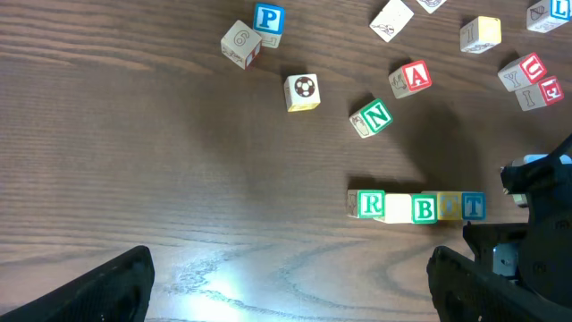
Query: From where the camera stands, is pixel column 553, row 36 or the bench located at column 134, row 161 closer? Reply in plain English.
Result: The bench located at column 134, row 161, it seems.
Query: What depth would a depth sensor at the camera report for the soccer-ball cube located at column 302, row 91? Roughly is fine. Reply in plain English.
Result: That's 29 centimeters.
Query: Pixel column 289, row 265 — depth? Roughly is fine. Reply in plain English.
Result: 31 centimeters, roughly.
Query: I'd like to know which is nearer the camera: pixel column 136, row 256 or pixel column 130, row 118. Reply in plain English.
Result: Looks like pixel column 136, row 256.
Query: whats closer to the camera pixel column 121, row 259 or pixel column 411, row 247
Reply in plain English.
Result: Pixel column 121, row 259 is closest.
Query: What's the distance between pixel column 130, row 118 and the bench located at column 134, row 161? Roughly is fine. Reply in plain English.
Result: I get 4 centimeters.
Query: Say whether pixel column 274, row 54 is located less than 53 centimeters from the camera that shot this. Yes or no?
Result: yes
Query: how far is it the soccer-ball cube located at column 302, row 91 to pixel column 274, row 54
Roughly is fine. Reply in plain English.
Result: roughly 7 centimeters
